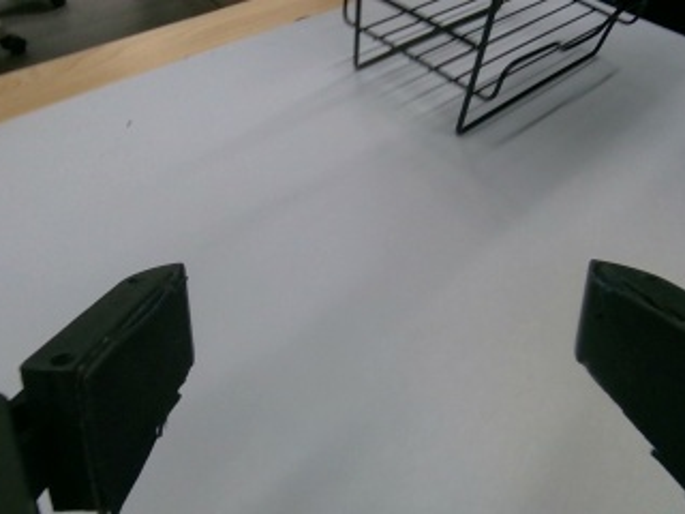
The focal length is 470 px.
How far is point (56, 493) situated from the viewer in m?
0.064

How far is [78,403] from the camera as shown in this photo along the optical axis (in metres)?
0.060

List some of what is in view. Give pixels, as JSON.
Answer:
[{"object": "rack", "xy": [482, 52]}]

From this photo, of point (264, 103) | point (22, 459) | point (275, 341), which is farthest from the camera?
point (264, 103)

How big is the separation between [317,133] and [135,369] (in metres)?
0.265

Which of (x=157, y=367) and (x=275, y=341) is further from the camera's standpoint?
(x=275, y=341)

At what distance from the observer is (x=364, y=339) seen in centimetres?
22.2

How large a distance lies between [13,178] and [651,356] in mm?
321

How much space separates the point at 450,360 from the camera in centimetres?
21.8

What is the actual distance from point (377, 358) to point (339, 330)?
0.074ft

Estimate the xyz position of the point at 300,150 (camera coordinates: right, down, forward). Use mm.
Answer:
(-27, -69, 305)

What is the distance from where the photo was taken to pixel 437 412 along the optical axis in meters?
0.202

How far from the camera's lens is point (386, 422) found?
0.198 meters

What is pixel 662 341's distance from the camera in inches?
2.86

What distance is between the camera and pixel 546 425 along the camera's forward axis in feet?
0.661

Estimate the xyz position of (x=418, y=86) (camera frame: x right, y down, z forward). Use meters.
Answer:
(0.059, -0.132, 0.361)

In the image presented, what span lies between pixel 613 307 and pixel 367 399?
138mm

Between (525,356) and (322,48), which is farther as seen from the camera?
(322,48)
